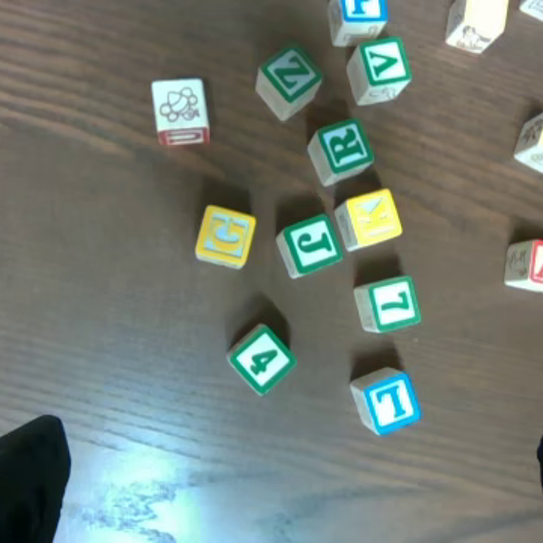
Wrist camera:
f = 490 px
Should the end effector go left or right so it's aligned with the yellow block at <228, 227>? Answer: Left, judging by the image.
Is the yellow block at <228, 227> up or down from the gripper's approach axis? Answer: Go down.
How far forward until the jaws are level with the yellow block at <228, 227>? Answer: 19.9 centimetres ahead.
